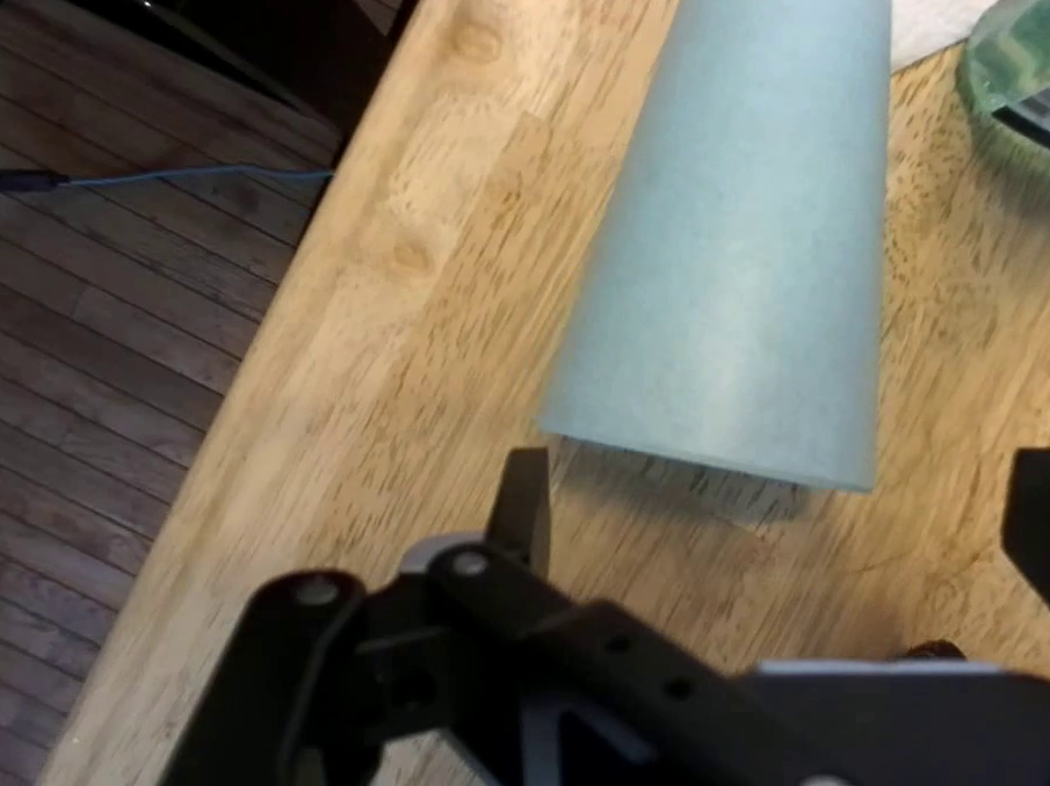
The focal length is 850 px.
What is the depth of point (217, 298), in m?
1.175
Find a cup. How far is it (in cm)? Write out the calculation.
Location: (736, 242)
Edge pixels: (599, 229), (882, 240)
Apparent size = sqrt((882 - 599)^2 + (240 - 229)^2) = 283 px
Real size ≈ 7.0 cm
Depth = focal length * real size / apparent size = 850 * 7.0 / 283 = 21.0 cm
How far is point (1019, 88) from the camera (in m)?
0.231
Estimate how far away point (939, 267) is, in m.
0.263
